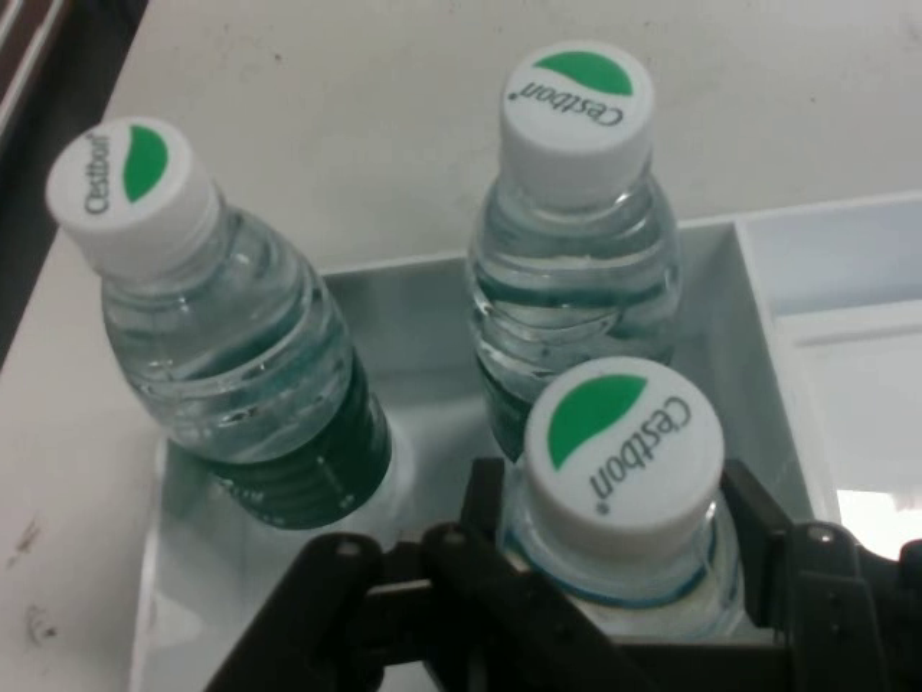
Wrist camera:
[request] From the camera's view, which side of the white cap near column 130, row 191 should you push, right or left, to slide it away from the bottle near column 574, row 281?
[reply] Right
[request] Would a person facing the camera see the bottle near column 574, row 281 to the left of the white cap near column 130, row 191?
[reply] Yes
